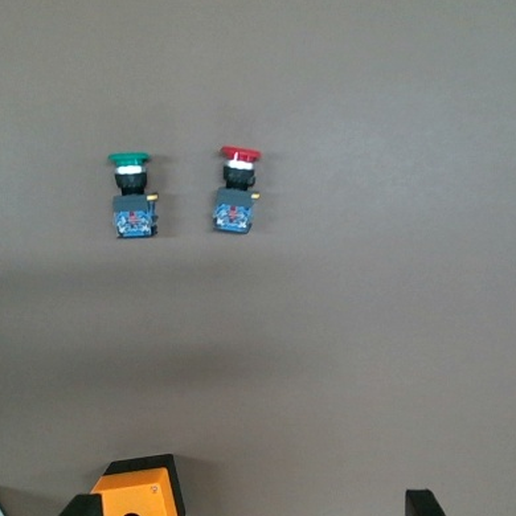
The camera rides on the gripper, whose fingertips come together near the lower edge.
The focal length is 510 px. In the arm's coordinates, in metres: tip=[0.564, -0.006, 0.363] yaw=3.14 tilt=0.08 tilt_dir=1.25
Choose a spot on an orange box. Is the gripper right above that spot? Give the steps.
Orange box: at (140, 487)
Where the gripper would land: (283, 304)
Gap right in the picture ≈ -0.143 m
Gap up in the picture ≈ -0.171 m
Picture right, in the arm's axes = (cos(yaw), sin(yaw)) = (cos(3.14), sin(3.14)) = (-1.000, 0.002)
Picture up, in the arm's axes = (-sin(yaw), cos(yaw)) = (-0.002, -1.000)
Move = gap right · picture right + gap up · picture up = -0.143 · (-1.000, 0.002) + (-0.171) · (-0.002, -1.000) = (0.143, 0.171) m
Target = tip + move = (0.564, -0.006) + (0.143, 0.171) = (0.707, 0.165) m
Length of the move = √(0.143² + 0.171²) = 0.223 m
Lined up (within 0.02 m)? 0.223 ≥ 0.02, so no
